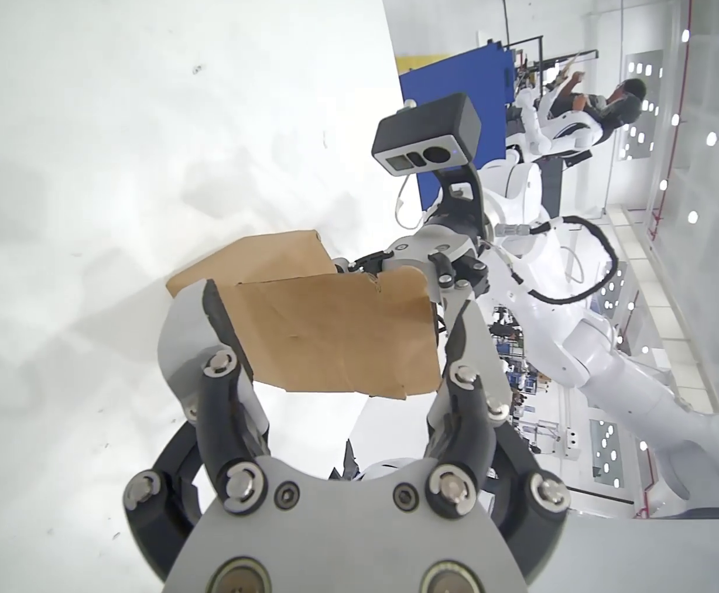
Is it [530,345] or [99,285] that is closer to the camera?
[99,285]

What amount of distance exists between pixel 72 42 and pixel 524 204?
0.36 m

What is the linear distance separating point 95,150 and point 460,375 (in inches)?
8.79

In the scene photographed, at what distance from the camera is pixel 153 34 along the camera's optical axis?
168mm

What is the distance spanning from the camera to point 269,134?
26.1cm

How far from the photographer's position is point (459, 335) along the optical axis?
0.349ft

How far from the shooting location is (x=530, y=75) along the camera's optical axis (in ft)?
10.98

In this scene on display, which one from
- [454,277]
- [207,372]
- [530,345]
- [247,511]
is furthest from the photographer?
[530,345]

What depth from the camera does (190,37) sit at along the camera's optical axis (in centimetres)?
19.0

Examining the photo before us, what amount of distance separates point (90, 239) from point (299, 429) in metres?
0.26

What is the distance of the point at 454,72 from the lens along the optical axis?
1.15 m

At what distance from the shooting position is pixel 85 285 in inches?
5.78

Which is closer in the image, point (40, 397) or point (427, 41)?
point (40, 397)

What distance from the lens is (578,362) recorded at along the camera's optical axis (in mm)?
446

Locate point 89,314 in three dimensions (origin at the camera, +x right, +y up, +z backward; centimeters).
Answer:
(-15.8, -1.0, -14.9)

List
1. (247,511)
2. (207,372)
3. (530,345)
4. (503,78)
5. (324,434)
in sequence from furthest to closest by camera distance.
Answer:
1. (503,78)
2. (530,345)
3. (324,434)
4. (207,372)
5. (247,511)

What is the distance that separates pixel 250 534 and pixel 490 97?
4.945 ft

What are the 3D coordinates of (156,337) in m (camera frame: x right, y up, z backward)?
(-0.140, -0.028, -0.182)

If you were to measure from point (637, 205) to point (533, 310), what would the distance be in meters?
7.49

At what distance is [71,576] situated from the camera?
13.2 cm

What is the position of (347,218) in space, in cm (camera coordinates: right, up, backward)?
(-1.6, 10.8, -38.8)

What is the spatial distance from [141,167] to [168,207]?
2.8 centimetres

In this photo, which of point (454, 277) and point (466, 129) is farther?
point (454, 277)
